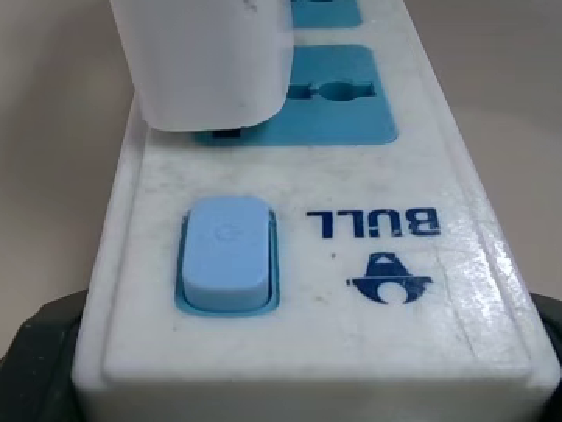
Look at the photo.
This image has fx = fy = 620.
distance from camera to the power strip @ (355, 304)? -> Maybe 75 millimeters.
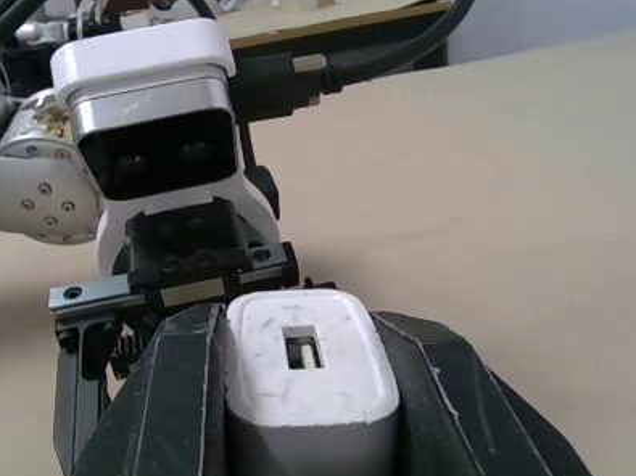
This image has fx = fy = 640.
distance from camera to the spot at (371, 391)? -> Maybe 78 millimeters.
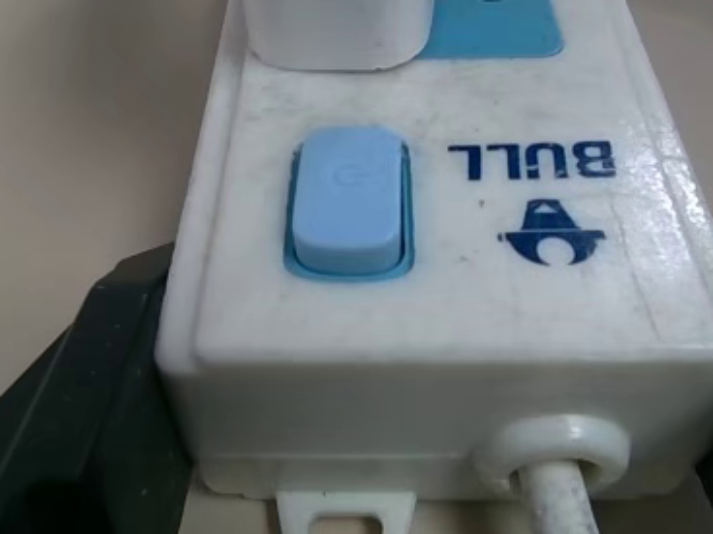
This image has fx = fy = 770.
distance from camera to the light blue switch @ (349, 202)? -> Maybe 76 millimeters.
